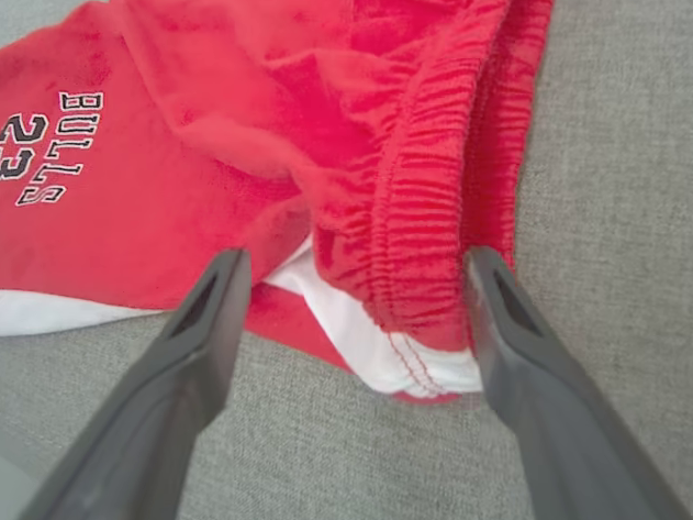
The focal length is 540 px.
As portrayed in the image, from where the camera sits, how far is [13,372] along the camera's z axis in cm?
24.1

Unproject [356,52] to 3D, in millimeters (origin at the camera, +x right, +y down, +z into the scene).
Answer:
(3, -65, 163)

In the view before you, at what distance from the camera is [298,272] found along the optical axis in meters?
0.17

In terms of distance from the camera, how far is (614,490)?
0.203 feet

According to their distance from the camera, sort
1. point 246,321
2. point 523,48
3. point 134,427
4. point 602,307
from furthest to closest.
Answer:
point 246,321 > point 523,48 > point 602,307 > point 134,427

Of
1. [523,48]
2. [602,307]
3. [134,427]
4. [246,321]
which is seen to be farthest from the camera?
[246,321]

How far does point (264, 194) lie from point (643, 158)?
11.2 centimetres

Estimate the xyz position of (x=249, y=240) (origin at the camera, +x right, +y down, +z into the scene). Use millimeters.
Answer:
(-31, -6, 173)

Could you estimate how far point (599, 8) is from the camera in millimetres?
148

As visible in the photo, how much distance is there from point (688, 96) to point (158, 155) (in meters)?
0.18

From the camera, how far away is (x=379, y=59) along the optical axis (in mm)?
154

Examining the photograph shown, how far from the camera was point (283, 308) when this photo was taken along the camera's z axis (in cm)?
17.1

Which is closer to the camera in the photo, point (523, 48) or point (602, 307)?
point (602, 307)

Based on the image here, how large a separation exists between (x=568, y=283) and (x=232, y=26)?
5.96 inches

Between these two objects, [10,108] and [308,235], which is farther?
[10,108]

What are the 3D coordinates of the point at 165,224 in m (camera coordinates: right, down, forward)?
(-0.066, -0.013, 0.199)

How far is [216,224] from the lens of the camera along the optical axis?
18.6 cm

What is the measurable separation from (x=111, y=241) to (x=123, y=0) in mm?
120

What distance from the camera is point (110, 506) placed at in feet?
0.21

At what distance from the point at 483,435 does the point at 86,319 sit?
0.509 ft

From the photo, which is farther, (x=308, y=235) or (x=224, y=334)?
(x=308, y=235)

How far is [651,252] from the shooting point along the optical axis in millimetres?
126

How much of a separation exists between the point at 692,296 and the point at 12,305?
0.799 feet
